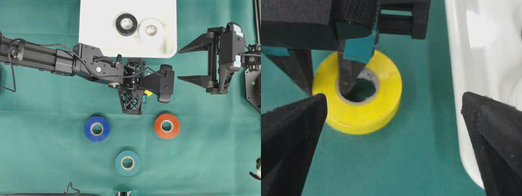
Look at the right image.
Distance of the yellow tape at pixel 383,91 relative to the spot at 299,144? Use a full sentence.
The 3D distance between the spot at 299,144 and the yellow tape at pixel 383,91 comes to 174 millimeters.

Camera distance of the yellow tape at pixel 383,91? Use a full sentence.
From where the picture was taken, the yellow tape at pixel 383,91 is about 304 millimeters away.

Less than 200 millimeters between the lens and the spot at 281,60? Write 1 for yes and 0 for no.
0

